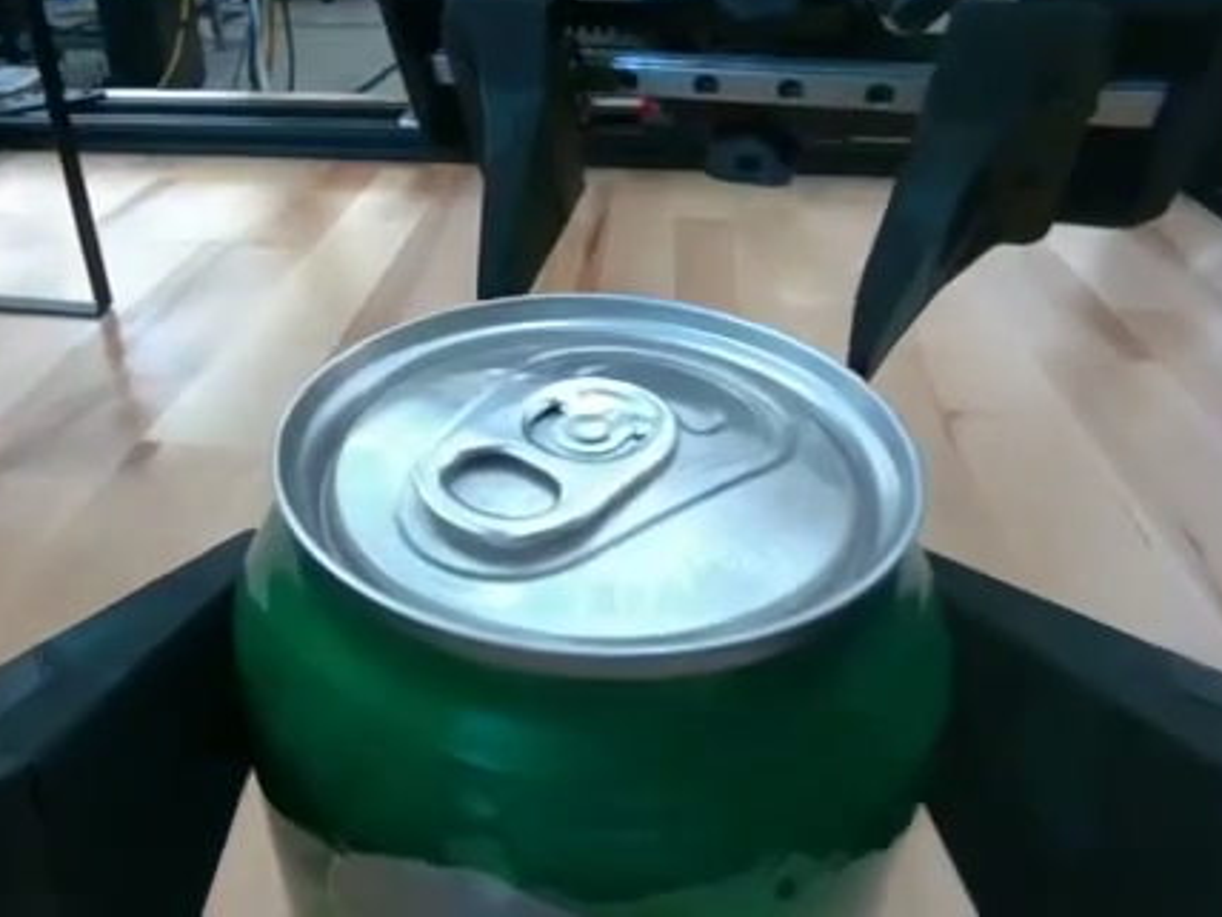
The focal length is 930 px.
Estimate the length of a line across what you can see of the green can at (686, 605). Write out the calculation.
Real size ~ 6.0 cm
Endpoints: (238, 605), (937, 605)
Size in pixels = 937 - 238 = 699 px
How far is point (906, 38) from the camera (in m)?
0.213
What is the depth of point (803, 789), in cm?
6.7
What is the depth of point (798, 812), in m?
0.067
